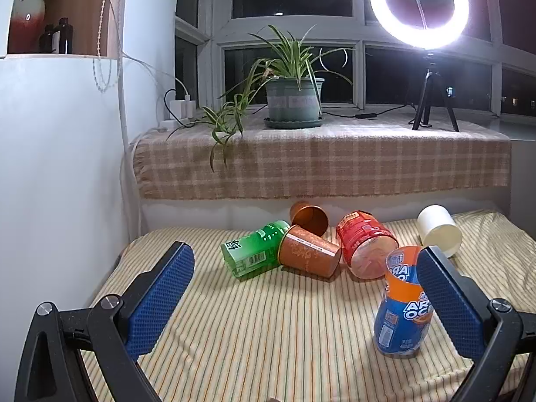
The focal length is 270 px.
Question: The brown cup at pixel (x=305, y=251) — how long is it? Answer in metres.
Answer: I'd guess 0.091 m.

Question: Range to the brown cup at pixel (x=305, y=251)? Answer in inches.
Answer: Roughly 15.1 in from the viewpoint.

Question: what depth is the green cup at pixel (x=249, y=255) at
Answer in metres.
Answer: Its depth is about 0.382 m.

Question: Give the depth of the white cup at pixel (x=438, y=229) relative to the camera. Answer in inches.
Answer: Looks like 15.7 in.

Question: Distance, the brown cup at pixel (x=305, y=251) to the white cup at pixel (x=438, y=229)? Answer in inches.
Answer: Estimated: 8.8 in.

